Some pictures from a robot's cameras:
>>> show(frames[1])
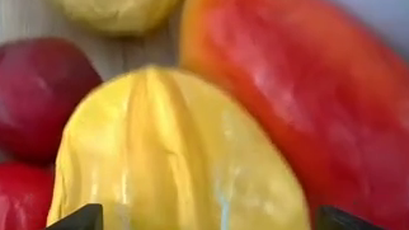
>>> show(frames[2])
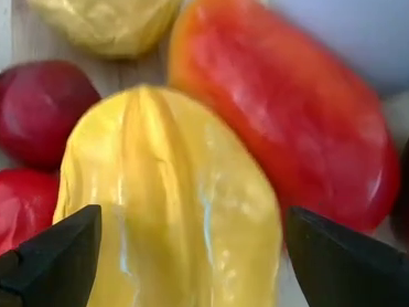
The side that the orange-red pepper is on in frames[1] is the right.
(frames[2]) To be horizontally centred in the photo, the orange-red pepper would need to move left.
